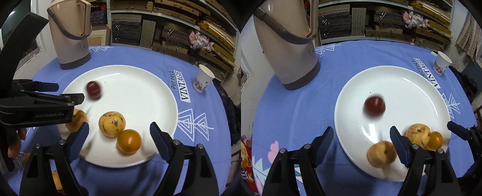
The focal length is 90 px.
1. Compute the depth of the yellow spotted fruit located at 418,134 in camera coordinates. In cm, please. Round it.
About 13 cm.
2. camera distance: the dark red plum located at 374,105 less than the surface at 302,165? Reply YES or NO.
NO.
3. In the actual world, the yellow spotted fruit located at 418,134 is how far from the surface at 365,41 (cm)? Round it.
About 42 cm.
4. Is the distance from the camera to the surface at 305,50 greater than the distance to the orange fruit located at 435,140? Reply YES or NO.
YES.
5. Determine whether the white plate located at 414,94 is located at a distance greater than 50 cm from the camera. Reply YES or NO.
NO.
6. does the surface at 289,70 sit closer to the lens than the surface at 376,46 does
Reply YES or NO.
YES.
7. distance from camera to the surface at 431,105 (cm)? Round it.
About 19 cm.
